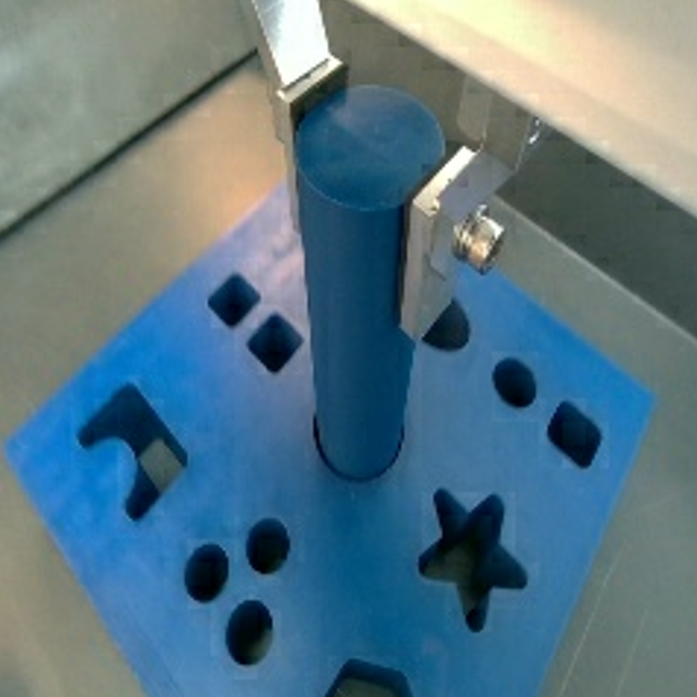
what depth is point x=455, y=226 at
Answer in centimetres. Number only.
10.0

Looking at this photo, what's the depth of point x=165, y=645 in centimetres? Number only.
17.3

Nearer to camera: point x=581, y=203, or point x=300, y=21?
point x=300, y=21

Find the distance between point x=543, y=423 and the camera. Answer in centimetres. Number only.
22.1

which one closer to camera, point x=226, y=461 or point x=238, y=235?
point x=226, y=461

